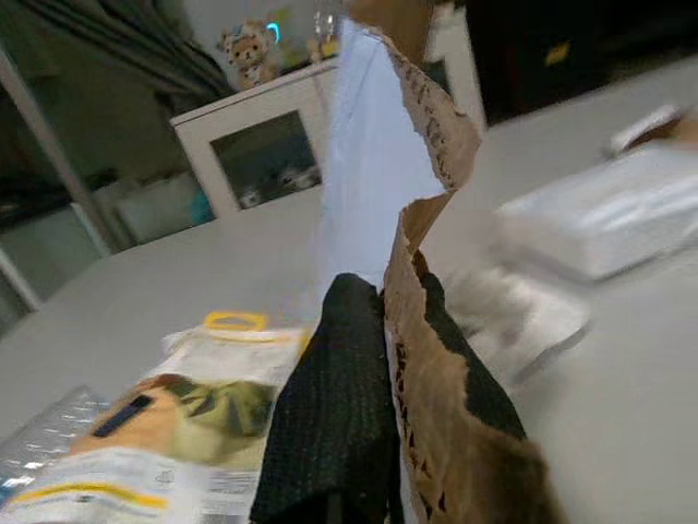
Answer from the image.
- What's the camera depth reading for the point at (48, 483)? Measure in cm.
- 18.1 cm
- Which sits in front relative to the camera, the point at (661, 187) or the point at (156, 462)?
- the point at (156, 462)
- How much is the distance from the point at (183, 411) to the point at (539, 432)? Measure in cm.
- 16.9 cm
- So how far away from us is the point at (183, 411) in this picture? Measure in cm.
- 21.6 cm
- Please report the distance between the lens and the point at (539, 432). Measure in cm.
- 20.0 cm
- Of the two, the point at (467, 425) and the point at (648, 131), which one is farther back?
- the point at (648, 131)
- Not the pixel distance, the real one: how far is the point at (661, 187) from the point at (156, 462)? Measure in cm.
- 34.0 cm
